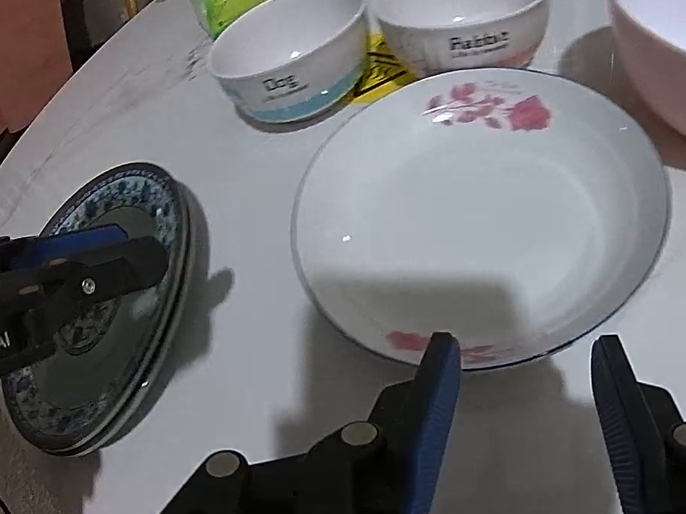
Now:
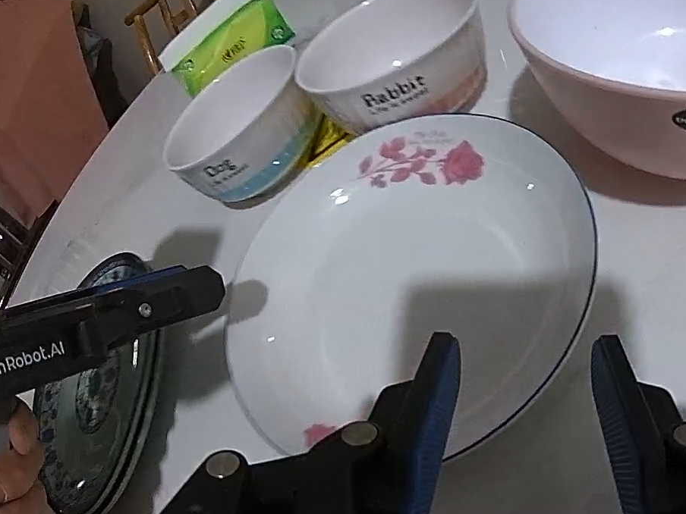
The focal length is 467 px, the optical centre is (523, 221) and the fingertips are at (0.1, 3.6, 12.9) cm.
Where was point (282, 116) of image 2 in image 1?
[352, 44]
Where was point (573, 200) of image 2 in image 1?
[641, 154]
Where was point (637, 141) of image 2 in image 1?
out of view
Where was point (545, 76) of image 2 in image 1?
[637, 49]
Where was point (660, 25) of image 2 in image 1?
out of view
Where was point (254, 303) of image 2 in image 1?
[324, 212]
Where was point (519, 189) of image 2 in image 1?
[587, 143]
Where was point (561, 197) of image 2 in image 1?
[628, 151]
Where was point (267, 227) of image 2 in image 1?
[336, 144]
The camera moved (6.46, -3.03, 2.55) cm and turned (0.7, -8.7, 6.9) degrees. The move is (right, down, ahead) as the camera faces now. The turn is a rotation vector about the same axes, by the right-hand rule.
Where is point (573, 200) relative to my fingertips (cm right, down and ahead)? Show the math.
Same point in image 1: (641, 154)
Lens distortion: small
With the camera's turn undone = (641, 154) rotated by (-0.7, 8.7, -6.9) degrees = (710, 138)
Disparity in x = 710 - 573 = 137 px
Pixels from centre = 710 - 523 = 187 px
Depth = (focal length × move right - pixels from centre × move ahead) / disparity = (467 × 6.46 - 187 × 2.55) / 137 = (3016.82 - 476.85) / 137 = 2539.97 / 137 = 18.5 cm
Right of the camera = (x - centre x) × depth / focal length = (573 - 523) × 18.5 / 467 = 2.0 cm
Down from the camera = (y - centre y) × depth / focal length = (200 - 221) × 18.5 / 467 = -0.8 cm
Offset = (right, down, depth) - fingertips = (2.0, -0.8, 18.5) - (0.1, 3.6, 12.9) = (1.9, -4.4, 5.6) cm
If I closed now, would that point be between the fingertips? no
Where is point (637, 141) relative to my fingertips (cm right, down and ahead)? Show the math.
Same point in image 1: out of view, so can't triangulate
Depth by eye ≈ 15.1 cm
Right of the camera ≈ 3.8 cm
Down from the camera ≈ -2.7 cm
Offset = (right, down, depth) - fingertips = (3.8, -2.7, 15.1) - (0.1, 3.6, 12.9) = (3.7, -6.3, 2.2) cm
If I closed now, would that point be between the fingertips? no
